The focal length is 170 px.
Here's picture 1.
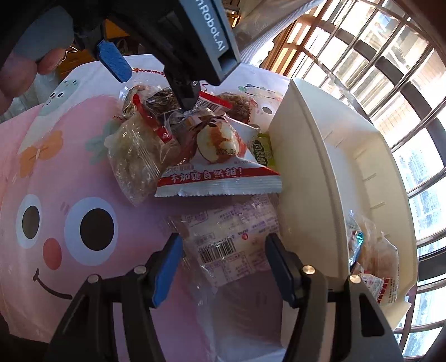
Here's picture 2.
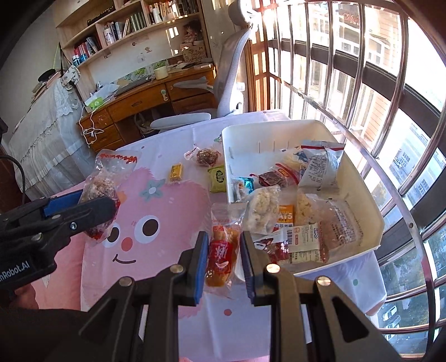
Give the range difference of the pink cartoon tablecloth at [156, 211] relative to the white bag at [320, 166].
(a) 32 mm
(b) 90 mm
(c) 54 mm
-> b
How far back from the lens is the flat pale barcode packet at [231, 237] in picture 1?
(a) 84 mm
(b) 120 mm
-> b
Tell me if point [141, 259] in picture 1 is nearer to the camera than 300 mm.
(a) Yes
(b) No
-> a
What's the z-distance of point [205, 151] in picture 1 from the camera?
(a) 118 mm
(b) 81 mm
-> a
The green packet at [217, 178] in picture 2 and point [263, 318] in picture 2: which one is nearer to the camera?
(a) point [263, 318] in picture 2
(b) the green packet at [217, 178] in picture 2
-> a
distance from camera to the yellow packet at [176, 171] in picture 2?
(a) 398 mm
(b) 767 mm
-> a
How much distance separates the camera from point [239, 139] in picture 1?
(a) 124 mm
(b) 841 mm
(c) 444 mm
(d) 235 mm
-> a
